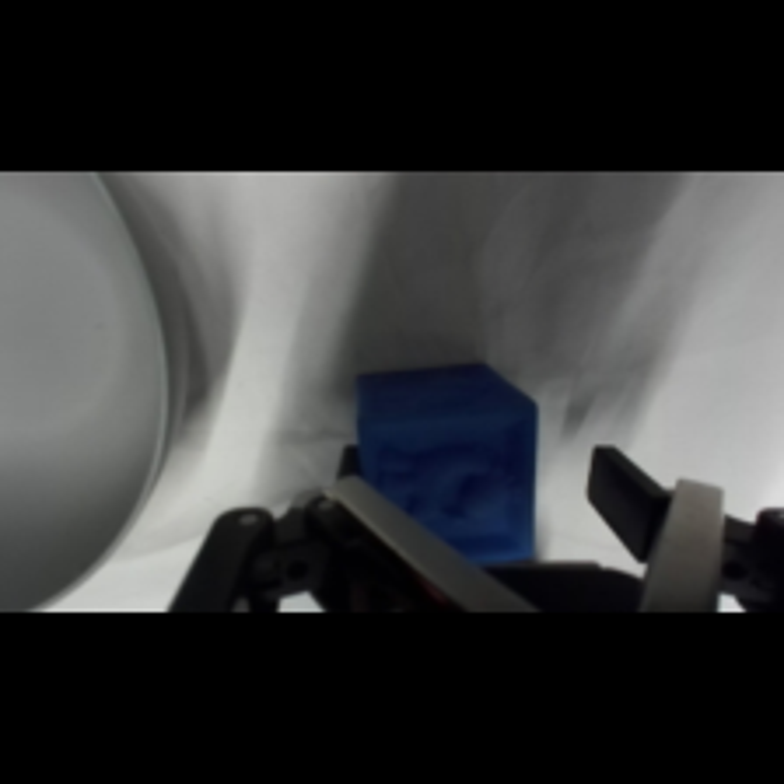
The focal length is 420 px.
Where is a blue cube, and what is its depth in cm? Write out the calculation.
Location: (449, 446)
Edge pixels: (362, 465), (533, 465)
Apparent size = 533 - 362 = 171 px
Actual size: about 5.5 cm
Depth = focal length * actual size / apparent size = 420 * 5.5 / 171 = 13.5 cm
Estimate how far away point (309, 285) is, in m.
0.164
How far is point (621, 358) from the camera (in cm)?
18.1
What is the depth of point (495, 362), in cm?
17.7
